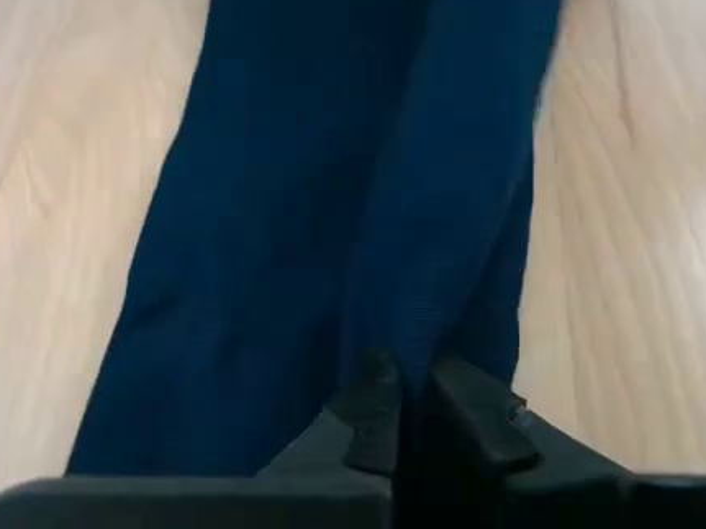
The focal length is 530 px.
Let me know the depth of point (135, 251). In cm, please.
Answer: 12.6 cm
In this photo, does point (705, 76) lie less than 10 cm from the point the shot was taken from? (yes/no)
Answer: no
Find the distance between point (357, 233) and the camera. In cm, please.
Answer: 13.5 cm
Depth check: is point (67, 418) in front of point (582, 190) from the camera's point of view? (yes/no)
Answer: yes
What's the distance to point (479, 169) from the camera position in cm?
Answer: 13.7 cm
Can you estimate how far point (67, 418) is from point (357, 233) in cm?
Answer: 7.7 cm
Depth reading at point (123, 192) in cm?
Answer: 13.1 cm
